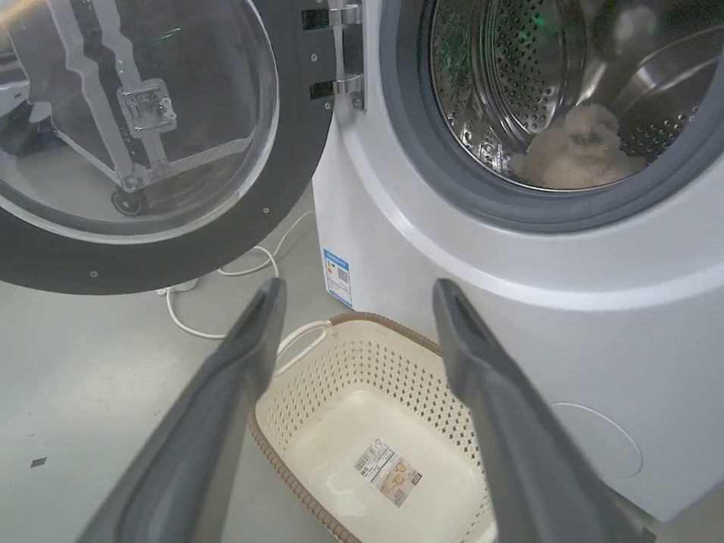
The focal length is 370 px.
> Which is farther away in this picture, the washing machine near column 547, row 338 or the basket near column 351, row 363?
It's the basket.
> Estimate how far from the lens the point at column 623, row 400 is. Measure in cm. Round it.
I'd estimate 39 cm.
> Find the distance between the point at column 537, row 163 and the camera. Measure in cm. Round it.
Roughly 57 cm from the viewpoint.
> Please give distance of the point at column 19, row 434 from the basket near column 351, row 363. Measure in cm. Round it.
56 cm
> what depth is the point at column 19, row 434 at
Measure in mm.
The point at column 19, row 434 sits about 567 mm away.
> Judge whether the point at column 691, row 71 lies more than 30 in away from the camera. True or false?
False.
